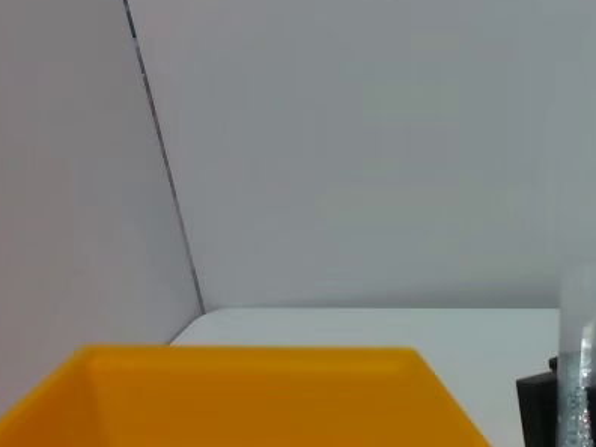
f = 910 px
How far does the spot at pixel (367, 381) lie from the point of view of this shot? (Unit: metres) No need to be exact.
0.42 metres

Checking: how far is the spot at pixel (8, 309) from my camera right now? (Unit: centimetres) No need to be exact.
59 centimetres

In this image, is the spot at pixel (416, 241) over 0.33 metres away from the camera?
yes

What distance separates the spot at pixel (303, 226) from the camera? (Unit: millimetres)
749 millimetres

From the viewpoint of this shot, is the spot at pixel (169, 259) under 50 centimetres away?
no

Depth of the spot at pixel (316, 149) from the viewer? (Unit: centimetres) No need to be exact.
72 centimetres

